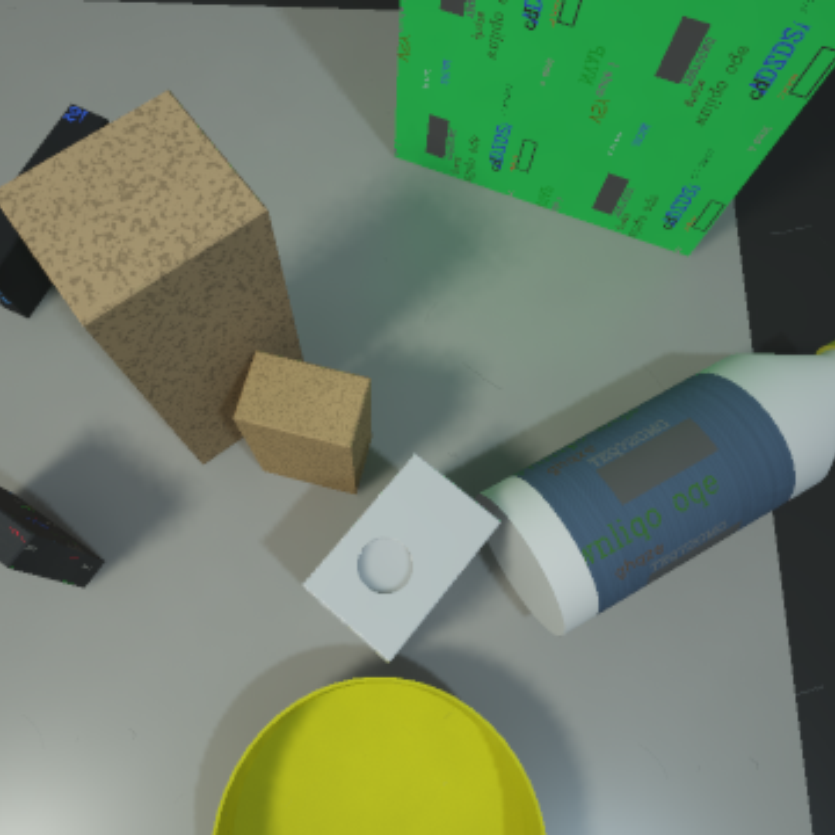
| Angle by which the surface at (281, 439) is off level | 89 degrees |
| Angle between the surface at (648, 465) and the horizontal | 13 degrees |
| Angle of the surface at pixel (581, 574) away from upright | 62 degrees |
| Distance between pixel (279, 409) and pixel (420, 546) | 69 mm |
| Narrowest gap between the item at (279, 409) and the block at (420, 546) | 17 mm |
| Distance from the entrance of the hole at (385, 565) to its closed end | 4 mm |
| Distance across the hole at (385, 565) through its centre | 19 mm |
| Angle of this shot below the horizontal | 71 degrees |
